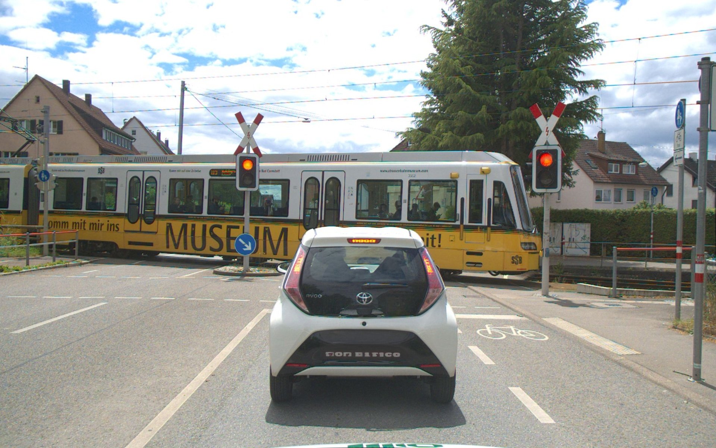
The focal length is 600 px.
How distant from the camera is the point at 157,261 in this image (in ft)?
71.9

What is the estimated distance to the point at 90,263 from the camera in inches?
822

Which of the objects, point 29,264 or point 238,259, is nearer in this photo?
point 29,264

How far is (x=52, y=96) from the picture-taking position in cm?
5282

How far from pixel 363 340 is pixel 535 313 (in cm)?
635

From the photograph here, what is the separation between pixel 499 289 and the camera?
1493cm

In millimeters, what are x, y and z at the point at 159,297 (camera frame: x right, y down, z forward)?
(-4069, 1457, 11953)

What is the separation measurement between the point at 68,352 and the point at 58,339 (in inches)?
38.6

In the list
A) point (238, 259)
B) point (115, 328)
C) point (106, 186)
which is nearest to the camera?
point (115, 328)

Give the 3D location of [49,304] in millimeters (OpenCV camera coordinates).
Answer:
(-5775, 1474, 11045)

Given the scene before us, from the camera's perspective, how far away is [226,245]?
20475mm

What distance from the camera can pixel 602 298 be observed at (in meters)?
13.0

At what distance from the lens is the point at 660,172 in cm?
7206

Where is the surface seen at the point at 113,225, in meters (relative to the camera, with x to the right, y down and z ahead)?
(-9.23, 0.18, 22.25)

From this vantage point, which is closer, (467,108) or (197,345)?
(197,345)

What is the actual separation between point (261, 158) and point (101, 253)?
9.76 m

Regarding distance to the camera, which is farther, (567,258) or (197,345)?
(567,258)

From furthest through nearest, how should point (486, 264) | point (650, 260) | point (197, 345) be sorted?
point (650, 260) → point (486, 264) → point (197, 345)

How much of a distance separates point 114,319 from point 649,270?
19222 mm

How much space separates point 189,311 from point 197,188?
1126 centimetres

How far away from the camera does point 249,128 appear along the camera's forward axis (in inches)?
674

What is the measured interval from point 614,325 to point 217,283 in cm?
898

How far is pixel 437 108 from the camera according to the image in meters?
28.4
